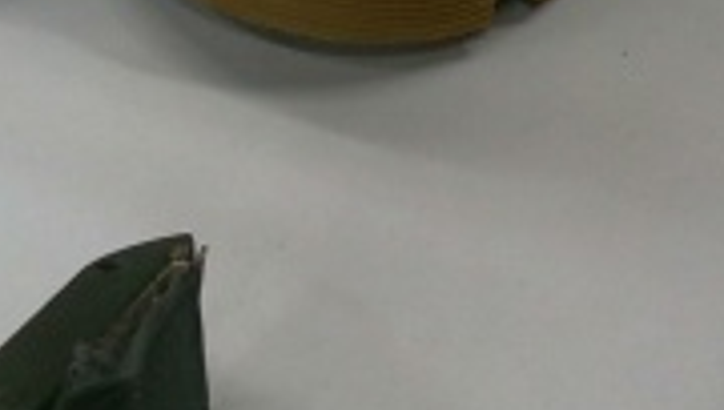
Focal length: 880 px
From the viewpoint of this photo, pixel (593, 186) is 0.123 m away.
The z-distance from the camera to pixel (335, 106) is 0.136 m.
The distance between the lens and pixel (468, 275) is 0.116 m.
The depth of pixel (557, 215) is 0.121 m.
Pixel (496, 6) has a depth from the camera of 0.147 m.
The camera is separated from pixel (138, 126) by 0.137 m.
